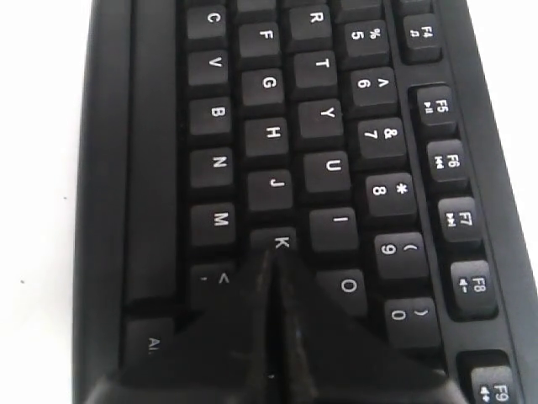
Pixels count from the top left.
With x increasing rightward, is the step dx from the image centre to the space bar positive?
No.

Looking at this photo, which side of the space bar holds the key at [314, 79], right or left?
Right.

